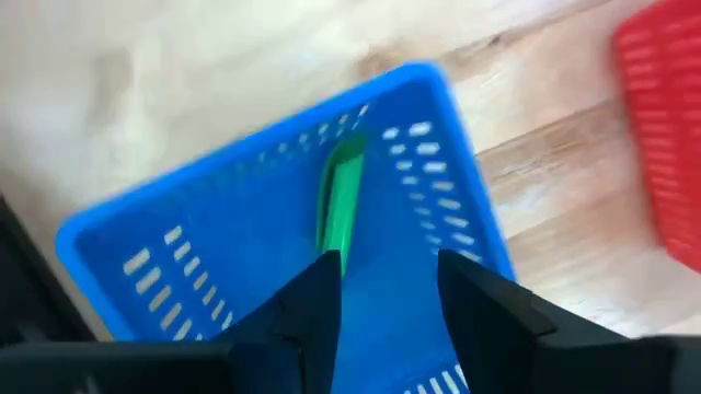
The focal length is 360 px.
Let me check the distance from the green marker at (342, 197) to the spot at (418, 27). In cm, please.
About 8.2 cm.

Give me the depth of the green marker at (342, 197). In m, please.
That's 0.152 m.

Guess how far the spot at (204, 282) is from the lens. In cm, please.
16.2 cm from the camera.

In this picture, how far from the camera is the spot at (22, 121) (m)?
I'd estimate 0.141 m.

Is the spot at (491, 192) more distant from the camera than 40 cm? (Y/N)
N

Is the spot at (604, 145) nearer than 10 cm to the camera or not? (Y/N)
N

